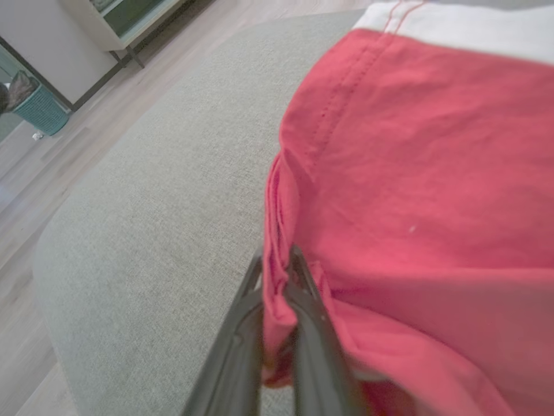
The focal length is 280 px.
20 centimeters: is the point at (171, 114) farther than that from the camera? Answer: Yes.
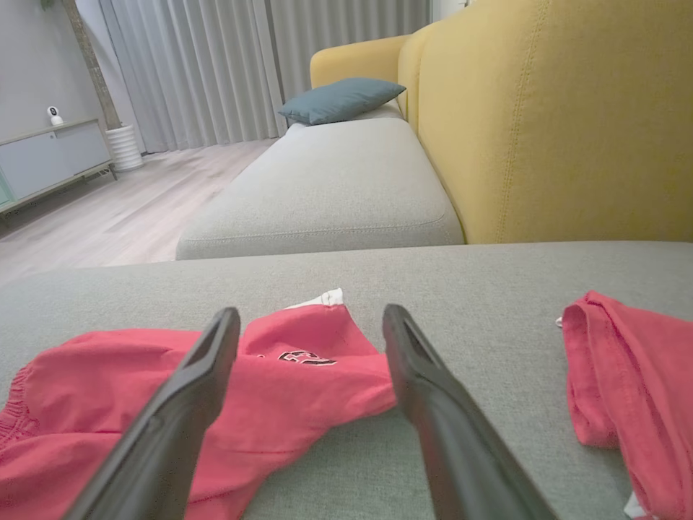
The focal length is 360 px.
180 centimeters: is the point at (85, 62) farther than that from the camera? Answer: Yes.
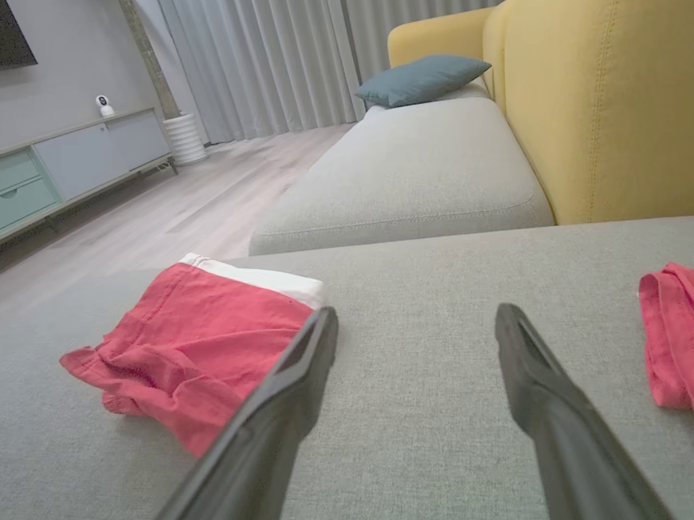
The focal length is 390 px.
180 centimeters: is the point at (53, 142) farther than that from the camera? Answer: Yes.
